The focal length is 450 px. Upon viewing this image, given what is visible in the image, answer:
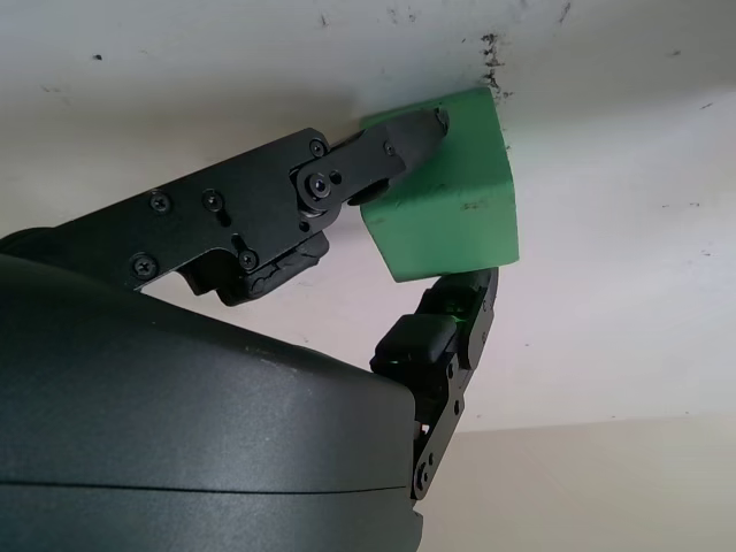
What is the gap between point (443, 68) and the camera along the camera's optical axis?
0.148 m

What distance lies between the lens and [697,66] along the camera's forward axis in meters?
0.144

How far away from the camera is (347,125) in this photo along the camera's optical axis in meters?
0.170

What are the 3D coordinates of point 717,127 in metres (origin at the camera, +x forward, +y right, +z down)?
(0.164, 0.124, -0.055)

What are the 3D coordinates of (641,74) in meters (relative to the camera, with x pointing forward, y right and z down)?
(0.146, 0.086, -0.066)

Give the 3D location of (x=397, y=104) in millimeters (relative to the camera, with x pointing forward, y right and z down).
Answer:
(162, 7, -62)

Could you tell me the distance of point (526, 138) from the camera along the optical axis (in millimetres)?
171

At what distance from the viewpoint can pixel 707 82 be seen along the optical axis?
0.488 ft

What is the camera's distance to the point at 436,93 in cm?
15.7

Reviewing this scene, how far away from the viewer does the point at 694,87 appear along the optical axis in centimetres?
15.0

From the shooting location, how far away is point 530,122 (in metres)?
0.164

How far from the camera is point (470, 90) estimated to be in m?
0.154
